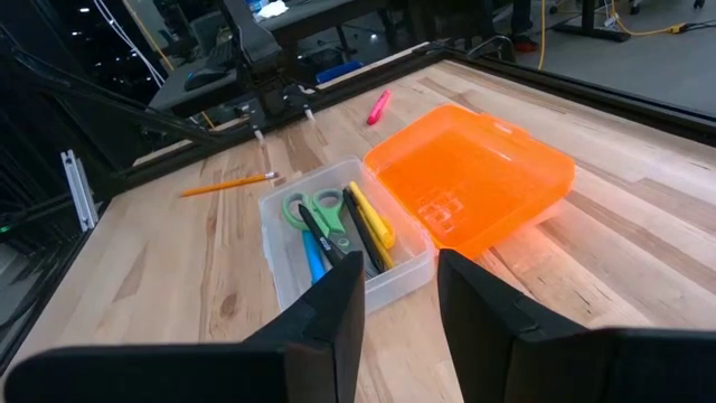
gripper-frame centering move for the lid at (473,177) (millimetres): right 106; down 58
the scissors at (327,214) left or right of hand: left
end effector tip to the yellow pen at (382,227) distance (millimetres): 245
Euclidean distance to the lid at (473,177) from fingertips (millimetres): 303
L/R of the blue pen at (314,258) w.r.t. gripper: left
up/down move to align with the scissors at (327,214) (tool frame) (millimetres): down 97
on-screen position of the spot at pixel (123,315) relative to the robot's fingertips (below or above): below
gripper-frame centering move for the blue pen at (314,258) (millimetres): left 58; down 117
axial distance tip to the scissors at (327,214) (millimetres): 268
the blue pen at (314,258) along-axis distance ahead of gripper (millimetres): 208
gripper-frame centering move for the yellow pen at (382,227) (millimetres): right 6; down 94
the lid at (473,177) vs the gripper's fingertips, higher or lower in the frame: higher
